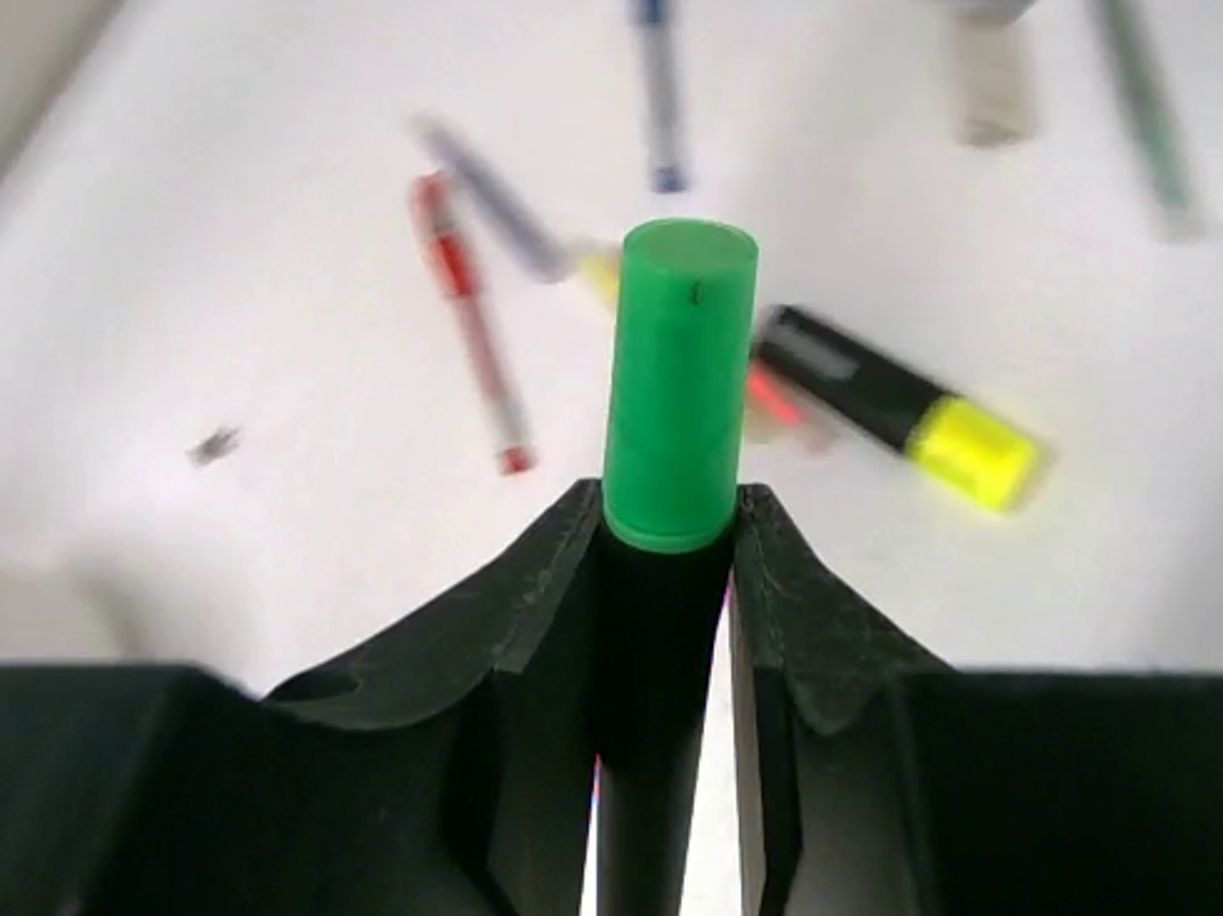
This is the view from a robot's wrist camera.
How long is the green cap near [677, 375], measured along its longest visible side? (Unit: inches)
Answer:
1.6 in
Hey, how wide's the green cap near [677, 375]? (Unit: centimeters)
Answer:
1.5 cm
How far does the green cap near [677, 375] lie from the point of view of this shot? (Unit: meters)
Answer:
0.109 m
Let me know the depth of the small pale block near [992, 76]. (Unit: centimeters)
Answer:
35.6 cm
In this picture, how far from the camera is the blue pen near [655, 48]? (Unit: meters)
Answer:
0.418 m
